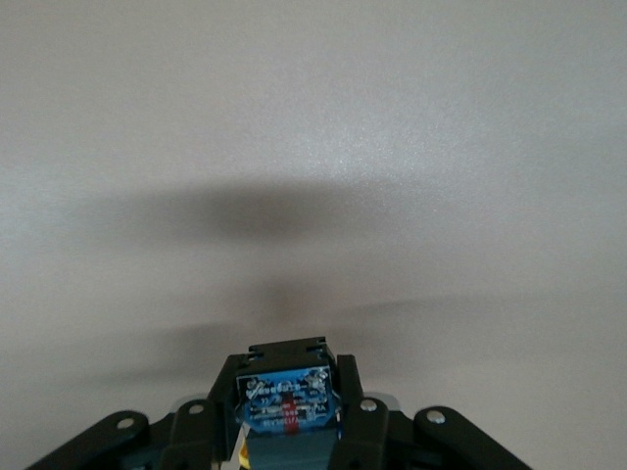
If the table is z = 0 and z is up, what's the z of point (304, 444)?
About 6.9 centimetres
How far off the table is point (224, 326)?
About 0.0 centimetres
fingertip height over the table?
About 4.1 centimetres
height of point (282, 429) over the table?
About 6.7 centimetres
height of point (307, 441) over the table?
About 6.9 centimetres
